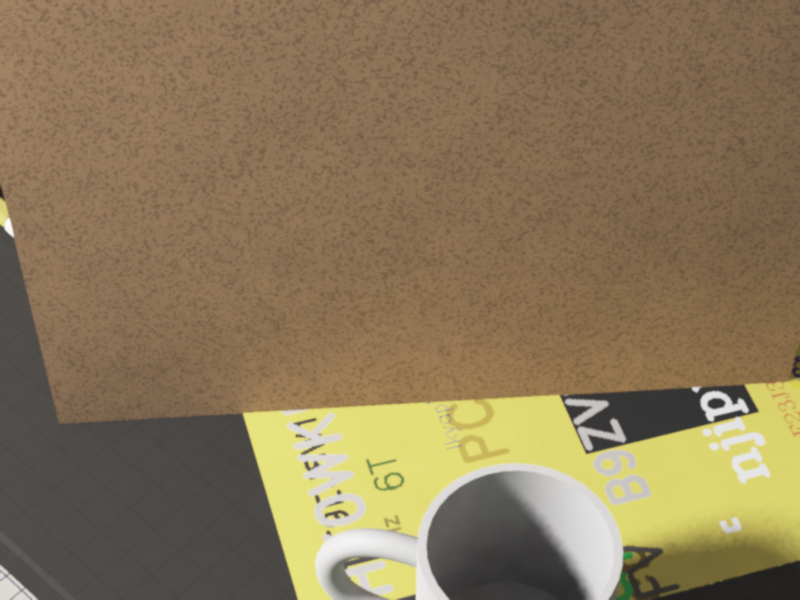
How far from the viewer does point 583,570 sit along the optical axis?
612mm

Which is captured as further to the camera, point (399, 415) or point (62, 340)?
point (399, 415)

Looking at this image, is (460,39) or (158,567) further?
(158,567)

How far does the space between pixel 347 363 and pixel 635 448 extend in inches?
4.75

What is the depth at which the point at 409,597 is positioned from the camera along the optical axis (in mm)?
645

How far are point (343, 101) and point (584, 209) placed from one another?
0.104 m

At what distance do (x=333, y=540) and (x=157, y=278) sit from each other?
0.399ft

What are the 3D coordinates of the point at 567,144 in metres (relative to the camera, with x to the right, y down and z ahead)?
(0.058, -0.054, 0.599)

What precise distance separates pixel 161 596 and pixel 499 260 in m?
0.179

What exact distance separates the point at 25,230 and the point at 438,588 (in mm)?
195

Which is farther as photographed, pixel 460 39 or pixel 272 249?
pixel 272 249

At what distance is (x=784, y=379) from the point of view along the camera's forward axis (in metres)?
0.711

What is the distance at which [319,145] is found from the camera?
591mm

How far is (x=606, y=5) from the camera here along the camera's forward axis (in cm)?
55.3

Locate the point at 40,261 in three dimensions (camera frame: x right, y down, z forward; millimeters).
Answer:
(-131, -14, 624)

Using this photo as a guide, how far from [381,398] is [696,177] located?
0.540ft

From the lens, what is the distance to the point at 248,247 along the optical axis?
0.627m

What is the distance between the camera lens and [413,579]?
0.650 metres

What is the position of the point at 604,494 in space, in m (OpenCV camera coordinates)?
(0.080, 0.076, 0.675)

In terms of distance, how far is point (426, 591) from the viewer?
56.4 centimetres

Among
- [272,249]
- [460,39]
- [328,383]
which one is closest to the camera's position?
[460,39]

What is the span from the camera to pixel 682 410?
27.66 inches

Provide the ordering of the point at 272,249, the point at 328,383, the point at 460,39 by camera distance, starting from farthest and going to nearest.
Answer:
the point at 328,383 > the point at 272,249 > the point at 460,39
